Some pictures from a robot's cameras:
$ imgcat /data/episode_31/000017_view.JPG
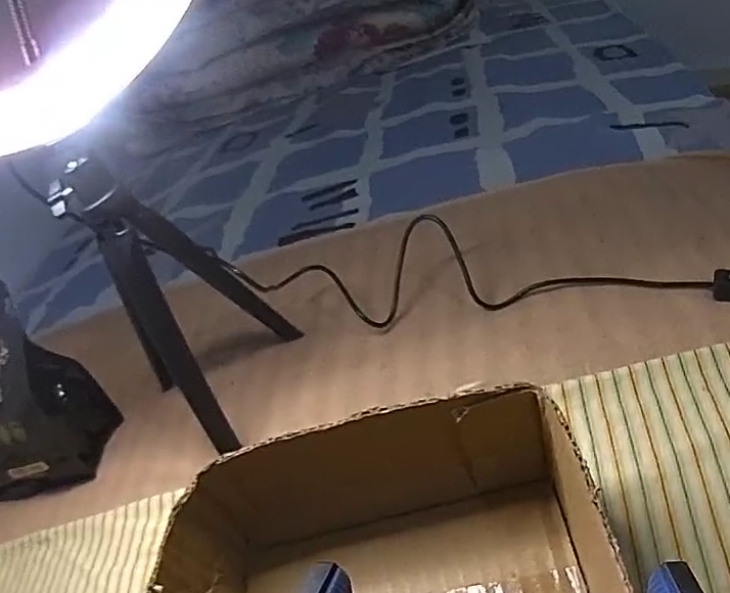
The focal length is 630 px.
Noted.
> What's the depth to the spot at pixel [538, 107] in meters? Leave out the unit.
0.701
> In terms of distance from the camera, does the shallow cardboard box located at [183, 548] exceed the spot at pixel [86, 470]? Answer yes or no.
no
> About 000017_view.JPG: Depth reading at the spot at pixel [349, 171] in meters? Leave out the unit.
0.712
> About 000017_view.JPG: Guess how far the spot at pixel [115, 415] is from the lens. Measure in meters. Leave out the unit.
0.451
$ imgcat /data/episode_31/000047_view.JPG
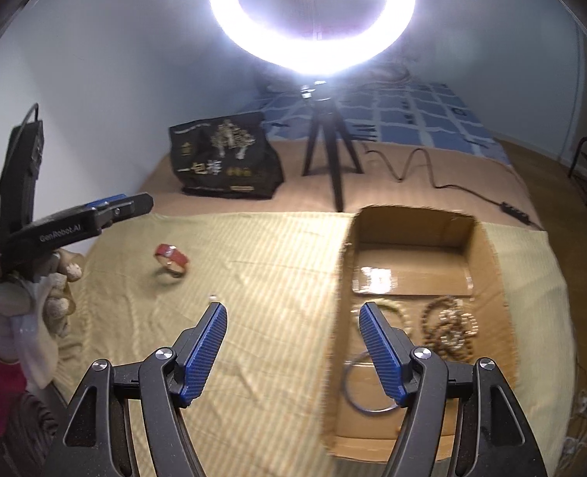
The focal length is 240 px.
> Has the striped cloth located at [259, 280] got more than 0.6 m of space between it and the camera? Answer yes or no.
no
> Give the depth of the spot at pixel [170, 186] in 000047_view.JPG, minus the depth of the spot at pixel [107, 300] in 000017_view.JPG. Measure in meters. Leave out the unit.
-0.131
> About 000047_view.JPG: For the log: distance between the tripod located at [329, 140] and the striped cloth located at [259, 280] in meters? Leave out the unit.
0.226
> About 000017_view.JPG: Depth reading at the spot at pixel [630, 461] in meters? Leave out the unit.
0.260
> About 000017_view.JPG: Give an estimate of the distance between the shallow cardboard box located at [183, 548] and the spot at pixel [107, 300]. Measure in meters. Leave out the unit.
0.477
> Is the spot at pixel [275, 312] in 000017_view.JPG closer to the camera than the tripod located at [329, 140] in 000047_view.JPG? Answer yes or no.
no
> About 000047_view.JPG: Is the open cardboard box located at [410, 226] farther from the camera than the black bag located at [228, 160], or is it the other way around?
black bag
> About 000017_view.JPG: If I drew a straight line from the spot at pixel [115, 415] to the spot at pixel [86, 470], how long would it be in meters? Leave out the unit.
0.053
